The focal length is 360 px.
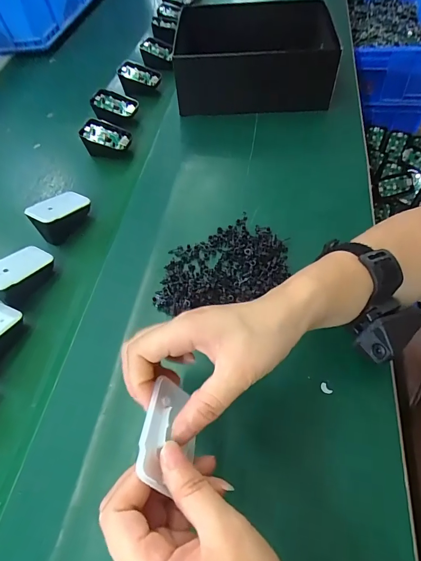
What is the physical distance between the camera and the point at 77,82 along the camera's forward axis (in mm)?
736

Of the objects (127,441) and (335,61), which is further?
(335,61)

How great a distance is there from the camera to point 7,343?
0.37 m

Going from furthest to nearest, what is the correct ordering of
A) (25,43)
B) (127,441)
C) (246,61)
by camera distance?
(25,43), (246,61), (127,441)

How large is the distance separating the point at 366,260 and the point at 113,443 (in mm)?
251

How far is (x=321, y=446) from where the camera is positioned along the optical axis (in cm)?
28.8

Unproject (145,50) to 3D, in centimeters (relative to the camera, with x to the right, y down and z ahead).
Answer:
(-11.2, -39.6, 61.8)

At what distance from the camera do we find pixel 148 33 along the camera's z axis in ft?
2.32

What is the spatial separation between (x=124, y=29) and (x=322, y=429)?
798 mm

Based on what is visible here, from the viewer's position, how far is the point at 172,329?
0.23 metres

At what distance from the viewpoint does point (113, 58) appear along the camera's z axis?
2.384 ft

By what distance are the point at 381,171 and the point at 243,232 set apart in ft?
1.44

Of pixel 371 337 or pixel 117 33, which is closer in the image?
pixel 371 337

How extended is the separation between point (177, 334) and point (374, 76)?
95.9 centimetres

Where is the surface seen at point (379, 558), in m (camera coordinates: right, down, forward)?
(0.113, 0.187, 0.241)

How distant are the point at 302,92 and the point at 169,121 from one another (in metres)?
0.21

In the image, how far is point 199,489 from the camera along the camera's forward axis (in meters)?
0.19

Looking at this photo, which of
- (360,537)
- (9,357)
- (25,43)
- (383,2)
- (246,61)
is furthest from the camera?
(383,2)

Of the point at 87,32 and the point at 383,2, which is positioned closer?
the point at 87,32

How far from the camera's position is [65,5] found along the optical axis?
731 millimetres

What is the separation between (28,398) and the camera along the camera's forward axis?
34.3 cm

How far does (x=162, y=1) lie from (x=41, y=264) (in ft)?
2.19

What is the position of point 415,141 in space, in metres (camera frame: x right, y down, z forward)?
(0.395, -0.268, 0.690)
